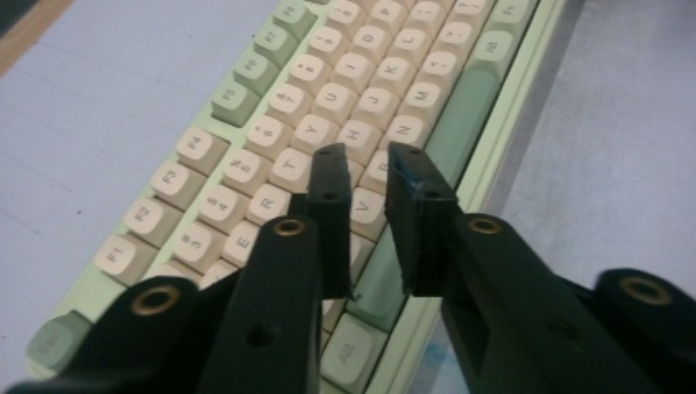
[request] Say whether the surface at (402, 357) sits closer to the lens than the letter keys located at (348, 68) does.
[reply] yes
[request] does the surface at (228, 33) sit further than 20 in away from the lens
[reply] no
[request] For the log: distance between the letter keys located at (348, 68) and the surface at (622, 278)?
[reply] about 5.4 in
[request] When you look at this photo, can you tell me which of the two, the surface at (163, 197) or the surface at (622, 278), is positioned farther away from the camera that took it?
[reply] the surface at (163, 197)
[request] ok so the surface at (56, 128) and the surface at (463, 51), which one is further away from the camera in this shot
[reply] the surface at (56, 128)
